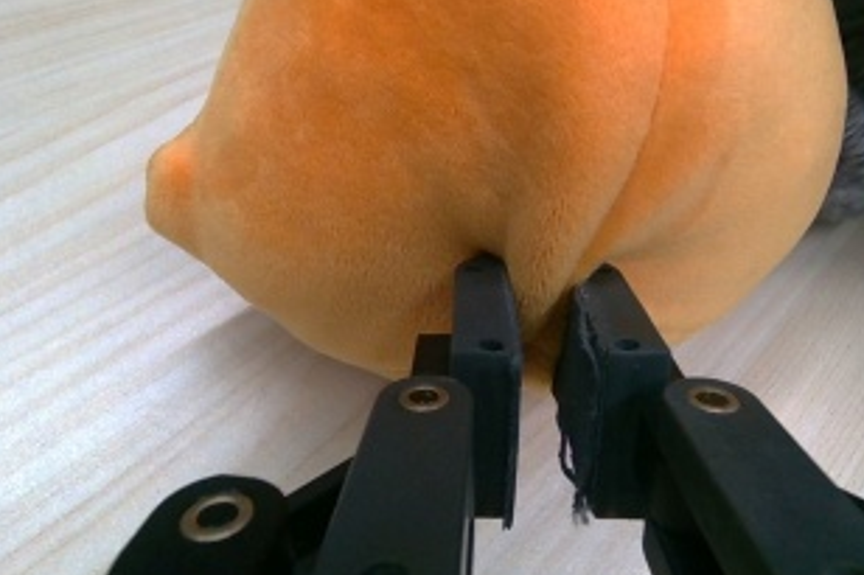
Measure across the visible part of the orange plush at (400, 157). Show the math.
Real span ≈ 12.4 cm
Edge pixels: (152, 157), (834, 157)
Span in the image = 834 − 152 = 682 px
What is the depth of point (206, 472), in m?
0.138
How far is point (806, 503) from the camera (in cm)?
5.4
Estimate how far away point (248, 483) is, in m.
0.062
